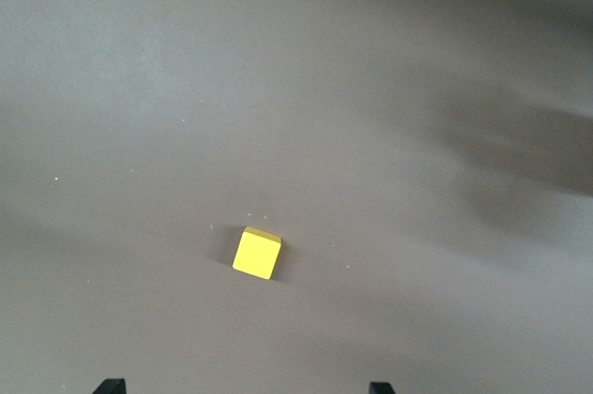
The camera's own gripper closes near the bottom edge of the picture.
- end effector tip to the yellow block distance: 35 cm.
